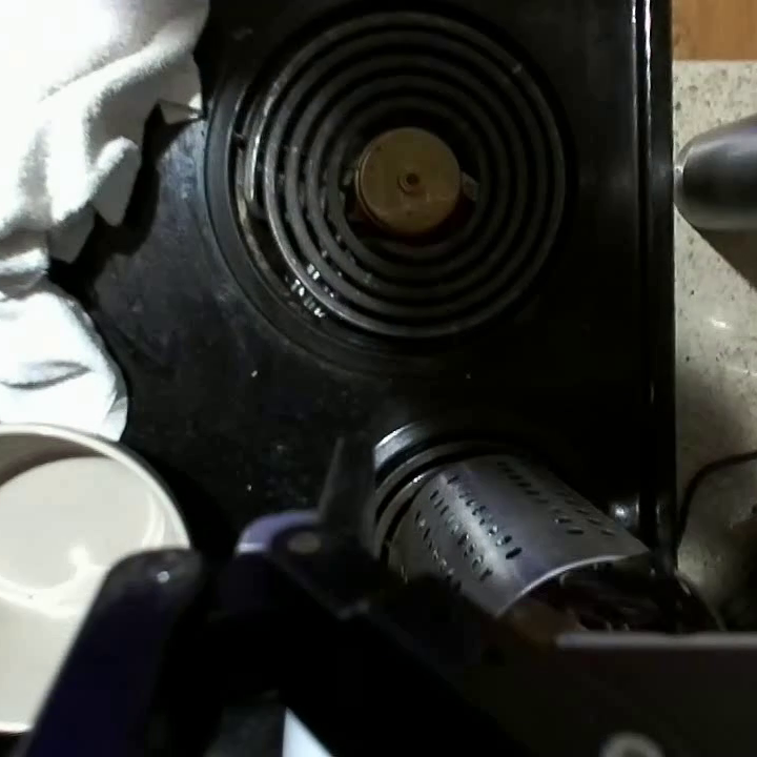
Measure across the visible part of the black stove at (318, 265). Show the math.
Real size ≈ 36.1 cm
Edges: (72, 269), (671, 261)
Apparent size = sqrt((671 - 72)^2 + (269 - 261)^2) = 599 px
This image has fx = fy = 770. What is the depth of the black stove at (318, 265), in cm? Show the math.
Distance = focal length * real size / apparent size = 770 * 36.1 / 599 = 46.4 cm
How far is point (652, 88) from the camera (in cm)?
47.5
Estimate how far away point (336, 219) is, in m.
0.45
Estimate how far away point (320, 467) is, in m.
0.48
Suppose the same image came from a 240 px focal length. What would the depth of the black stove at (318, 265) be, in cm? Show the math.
Distance = focal length * real size / apparent size = 240 * 36.1 / 599 = 14.5 cm
